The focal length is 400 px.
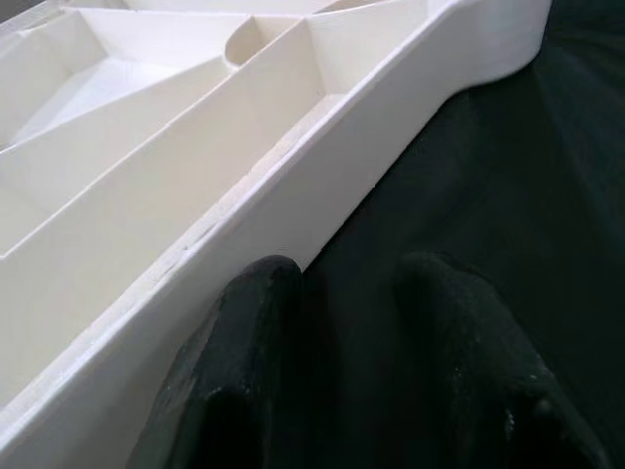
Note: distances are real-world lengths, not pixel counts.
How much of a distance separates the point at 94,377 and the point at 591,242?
0.117 metres

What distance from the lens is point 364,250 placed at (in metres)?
0.116

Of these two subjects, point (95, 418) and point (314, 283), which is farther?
point (314, 283)

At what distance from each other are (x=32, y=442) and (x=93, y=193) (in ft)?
0.200

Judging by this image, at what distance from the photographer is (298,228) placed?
0.327ft

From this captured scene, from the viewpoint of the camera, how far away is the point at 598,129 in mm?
125

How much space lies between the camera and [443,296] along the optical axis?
0.073 metres

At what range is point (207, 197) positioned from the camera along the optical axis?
5.11 inches

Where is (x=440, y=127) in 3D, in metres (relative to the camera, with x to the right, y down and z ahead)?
(0.046, -0.036, 0.141)

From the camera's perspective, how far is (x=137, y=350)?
7.3cm

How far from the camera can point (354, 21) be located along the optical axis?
13.8 centimetres

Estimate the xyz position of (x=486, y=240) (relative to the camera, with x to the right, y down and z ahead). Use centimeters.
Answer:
(4.8, 0.3, 10.9)

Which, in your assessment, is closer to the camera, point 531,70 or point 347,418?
point 347,418

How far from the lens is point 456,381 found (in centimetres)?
6.5

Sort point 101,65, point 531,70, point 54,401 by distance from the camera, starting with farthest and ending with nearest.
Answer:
point 101,65
point 531,70
point 54,401

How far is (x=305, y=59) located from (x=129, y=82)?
0.123 m

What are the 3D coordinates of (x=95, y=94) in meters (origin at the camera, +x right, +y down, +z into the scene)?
(-0.123, -0.076, 0.219)

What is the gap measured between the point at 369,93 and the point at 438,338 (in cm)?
6.2

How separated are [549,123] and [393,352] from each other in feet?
0.317

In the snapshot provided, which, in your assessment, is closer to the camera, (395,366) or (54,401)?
(54,401)

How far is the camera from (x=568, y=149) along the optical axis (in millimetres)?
123

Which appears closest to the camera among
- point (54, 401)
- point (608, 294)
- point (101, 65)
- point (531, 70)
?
point (54, 401)

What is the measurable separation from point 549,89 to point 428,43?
62 mm
